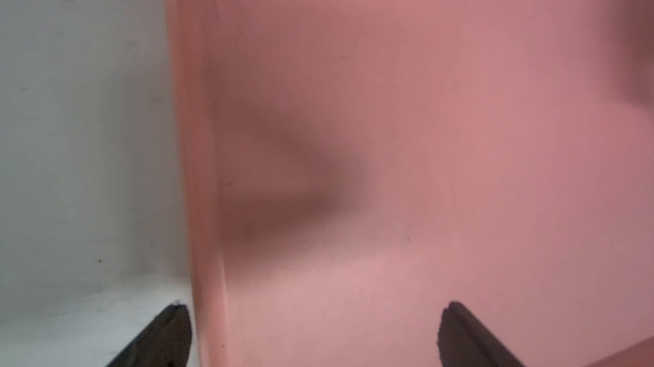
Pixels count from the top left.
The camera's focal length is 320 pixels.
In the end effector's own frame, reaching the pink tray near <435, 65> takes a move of 5 centimetres right, 5 centimetres up and 6 centimetres forward.
